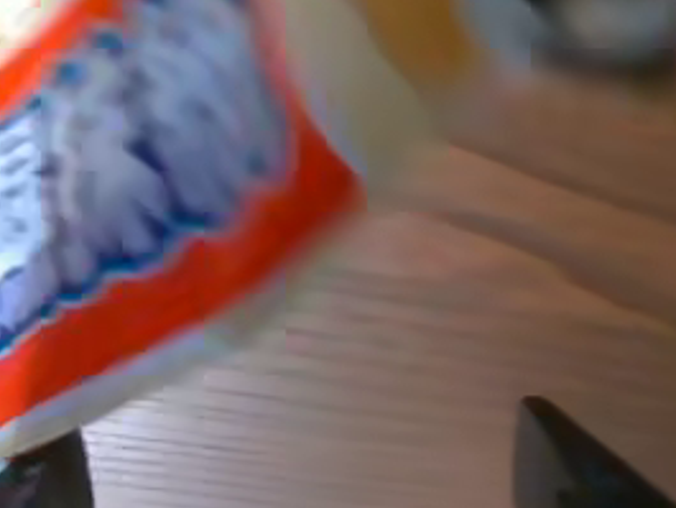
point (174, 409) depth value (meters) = 0.177
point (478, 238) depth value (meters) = 0.168
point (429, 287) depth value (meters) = 0.172
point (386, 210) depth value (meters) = 0.161
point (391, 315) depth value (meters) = 0.174
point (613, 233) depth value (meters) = 0.173
